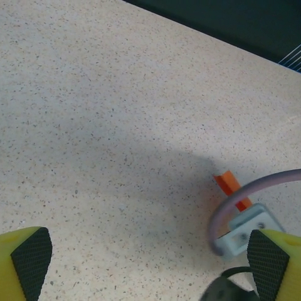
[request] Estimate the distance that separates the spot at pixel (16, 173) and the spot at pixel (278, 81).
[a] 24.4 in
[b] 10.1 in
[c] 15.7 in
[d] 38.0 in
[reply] [a] 24.4 in
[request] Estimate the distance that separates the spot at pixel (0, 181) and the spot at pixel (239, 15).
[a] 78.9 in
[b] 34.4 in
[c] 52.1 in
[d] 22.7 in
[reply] [d] 22.7 in
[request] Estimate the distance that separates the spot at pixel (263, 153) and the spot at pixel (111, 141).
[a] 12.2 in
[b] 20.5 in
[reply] [a] 12.2 in
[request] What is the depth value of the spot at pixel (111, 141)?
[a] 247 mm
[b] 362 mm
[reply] [b] 362 mm
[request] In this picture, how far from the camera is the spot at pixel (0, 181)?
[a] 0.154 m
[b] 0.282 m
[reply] [b] 0.282 m
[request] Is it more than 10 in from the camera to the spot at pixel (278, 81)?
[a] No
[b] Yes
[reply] [b] Yes
